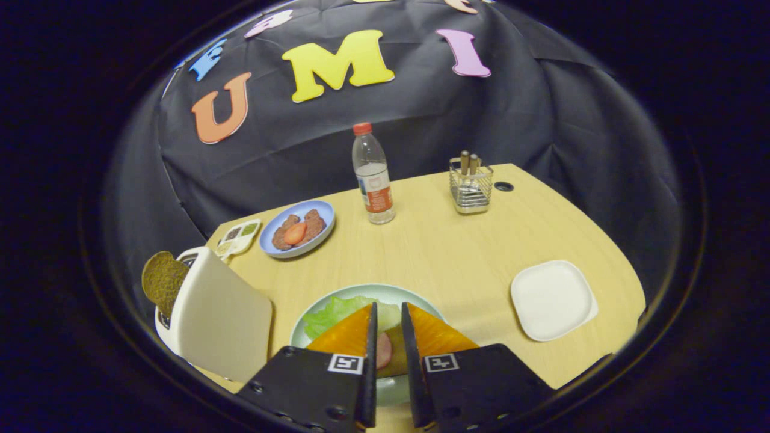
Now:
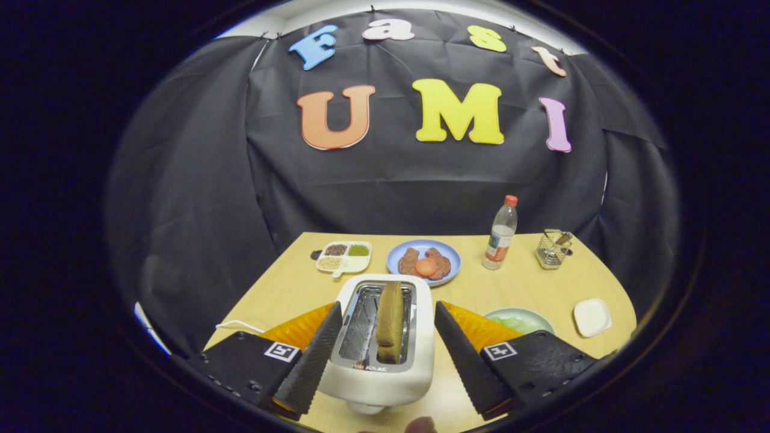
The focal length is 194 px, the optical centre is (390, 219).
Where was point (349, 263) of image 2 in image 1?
[239, 244]
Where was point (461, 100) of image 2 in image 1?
[334, 52]
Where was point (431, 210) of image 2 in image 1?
[323, 170]
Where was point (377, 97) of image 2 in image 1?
[253, 80]
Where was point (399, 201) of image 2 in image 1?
[289, 169]
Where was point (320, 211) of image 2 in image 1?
[229, 200]
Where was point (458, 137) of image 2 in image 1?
[337, 86]
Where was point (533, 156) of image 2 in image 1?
[438, 85]
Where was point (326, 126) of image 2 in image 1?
[214, 121]
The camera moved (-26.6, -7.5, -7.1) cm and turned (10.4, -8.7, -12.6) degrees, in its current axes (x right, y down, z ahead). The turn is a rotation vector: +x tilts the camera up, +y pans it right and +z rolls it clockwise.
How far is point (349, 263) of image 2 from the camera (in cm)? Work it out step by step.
Same point in image 1: (239, 244)
Lens distortion: too large to triangulate
Depth by eye ~ 54.3 cm
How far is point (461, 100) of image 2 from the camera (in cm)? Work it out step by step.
Same point in image 1: (334, 52)
Lens distortion: too large to triangulate
Depth by eye ~ 58.1 cm
